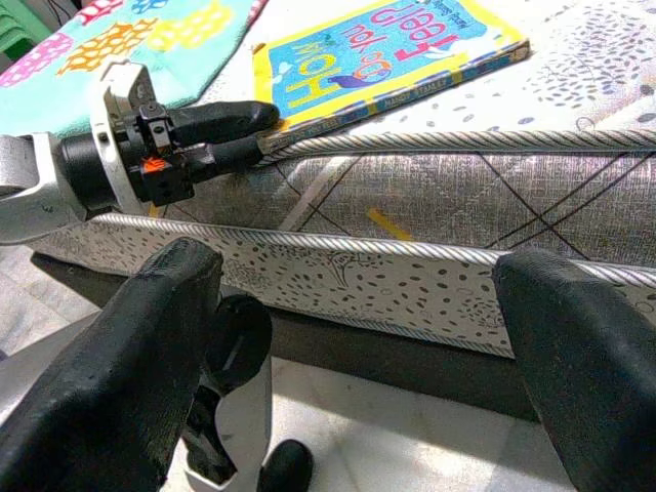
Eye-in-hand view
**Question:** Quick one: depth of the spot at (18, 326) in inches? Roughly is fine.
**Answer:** 36 inches or so.

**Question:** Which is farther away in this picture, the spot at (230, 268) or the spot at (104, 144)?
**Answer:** The spot at (230, 268) is further away.

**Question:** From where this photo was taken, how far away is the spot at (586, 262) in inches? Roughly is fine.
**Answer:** I'd estimate 9 inches.

